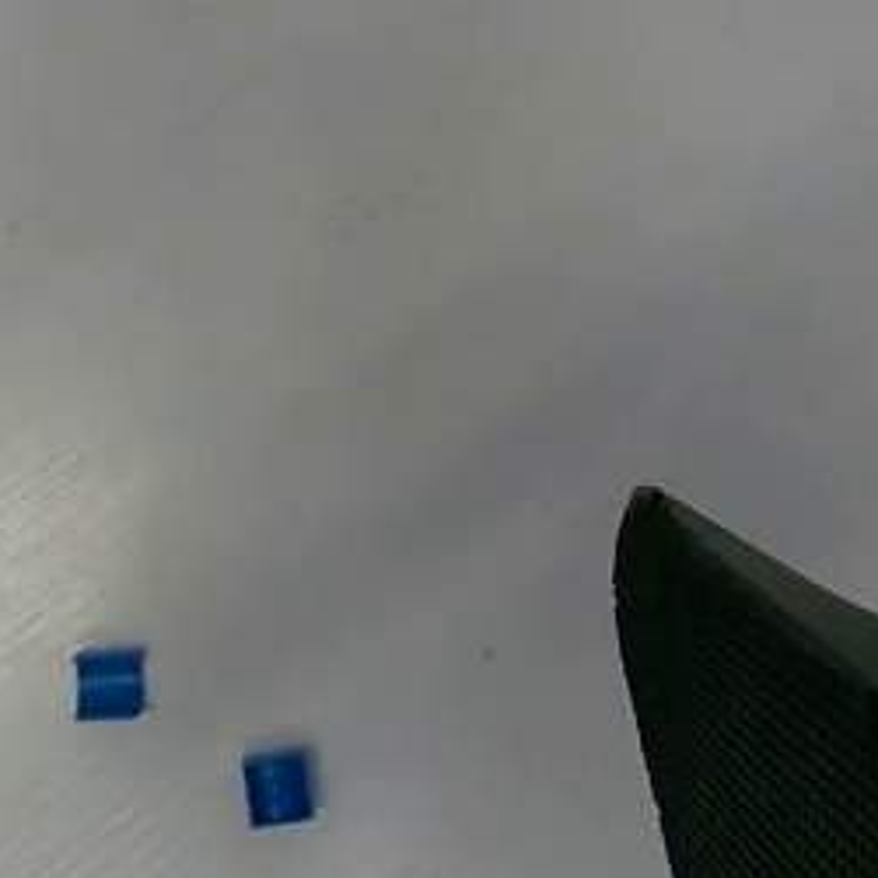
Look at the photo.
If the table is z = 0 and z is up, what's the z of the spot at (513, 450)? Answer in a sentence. Its height is 0.0 in.
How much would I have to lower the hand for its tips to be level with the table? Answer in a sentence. The drop is 7.6 in.
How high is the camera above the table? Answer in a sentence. It's 13.5 in up.
